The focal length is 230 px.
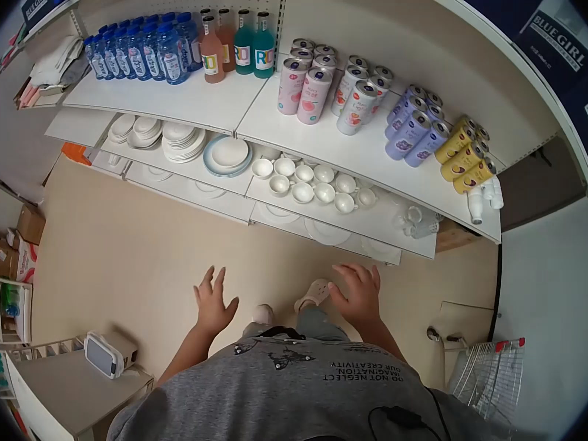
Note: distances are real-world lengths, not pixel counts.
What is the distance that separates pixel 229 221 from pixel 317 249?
50.9 centimetres

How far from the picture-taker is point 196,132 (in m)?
0.818

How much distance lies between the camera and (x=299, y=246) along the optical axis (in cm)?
125.8

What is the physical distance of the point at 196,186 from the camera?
1.093m

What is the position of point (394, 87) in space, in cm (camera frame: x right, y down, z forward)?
(28.2, -37.3, 51.1)

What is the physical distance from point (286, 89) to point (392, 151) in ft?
1.000

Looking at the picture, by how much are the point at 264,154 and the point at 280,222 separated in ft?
1.382

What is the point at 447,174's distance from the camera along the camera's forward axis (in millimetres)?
533

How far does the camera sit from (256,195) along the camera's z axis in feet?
2.891

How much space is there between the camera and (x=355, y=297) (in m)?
0.369

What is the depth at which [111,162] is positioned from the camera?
1127 mm

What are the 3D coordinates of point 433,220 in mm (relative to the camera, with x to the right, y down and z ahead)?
(576, 3, 813)

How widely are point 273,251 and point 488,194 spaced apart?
107.4 centimetres

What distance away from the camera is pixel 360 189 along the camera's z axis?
2.914 ft

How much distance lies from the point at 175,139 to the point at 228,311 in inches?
27.02

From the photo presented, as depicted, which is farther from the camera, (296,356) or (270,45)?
(270,45)

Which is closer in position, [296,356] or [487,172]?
[296,356]

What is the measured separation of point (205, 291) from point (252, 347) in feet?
0.851

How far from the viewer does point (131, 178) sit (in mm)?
1129

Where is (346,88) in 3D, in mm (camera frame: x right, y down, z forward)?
(125, -310, 461)
